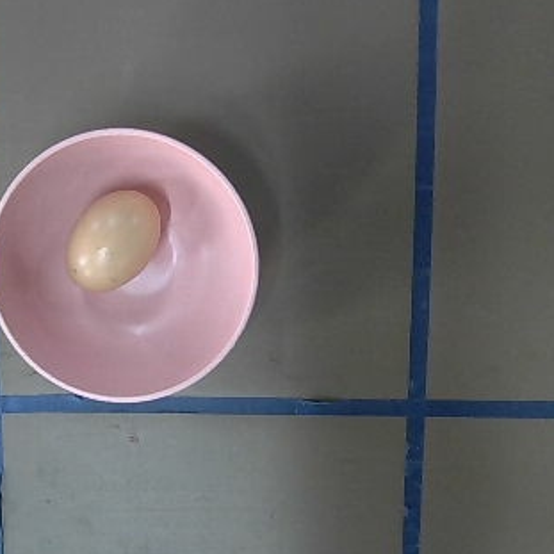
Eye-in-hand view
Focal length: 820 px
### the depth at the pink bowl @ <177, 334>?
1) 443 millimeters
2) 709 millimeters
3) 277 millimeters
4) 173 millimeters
1)

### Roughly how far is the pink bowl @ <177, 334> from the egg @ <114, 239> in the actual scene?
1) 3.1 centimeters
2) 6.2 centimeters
2)

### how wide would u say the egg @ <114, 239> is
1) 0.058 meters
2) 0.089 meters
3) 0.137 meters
1)

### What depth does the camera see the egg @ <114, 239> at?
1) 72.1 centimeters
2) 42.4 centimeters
2)

